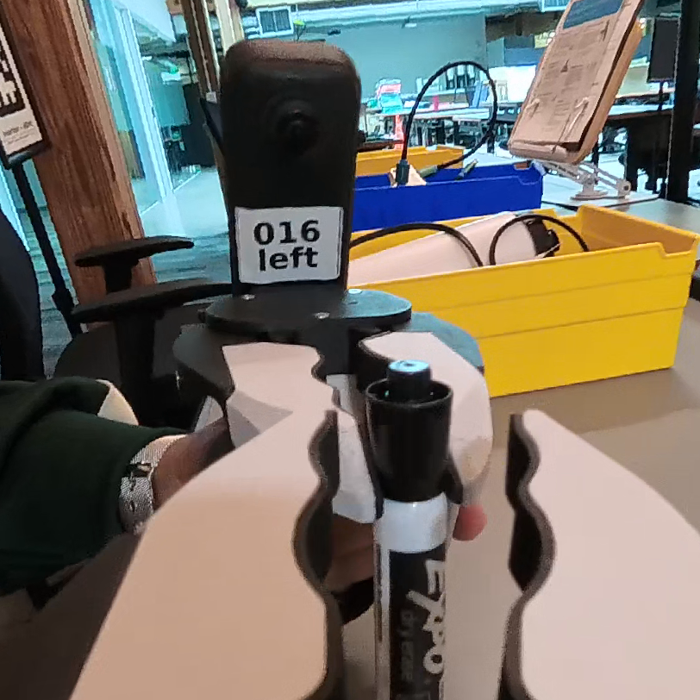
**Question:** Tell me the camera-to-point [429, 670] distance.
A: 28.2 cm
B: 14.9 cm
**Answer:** B

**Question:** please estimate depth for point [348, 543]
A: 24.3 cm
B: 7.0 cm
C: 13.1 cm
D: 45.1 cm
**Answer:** A

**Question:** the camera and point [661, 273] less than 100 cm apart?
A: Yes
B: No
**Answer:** A

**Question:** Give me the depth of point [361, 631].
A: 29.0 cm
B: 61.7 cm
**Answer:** A

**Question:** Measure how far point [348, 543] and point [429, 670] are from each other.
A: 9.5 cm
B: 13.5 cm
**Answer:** A

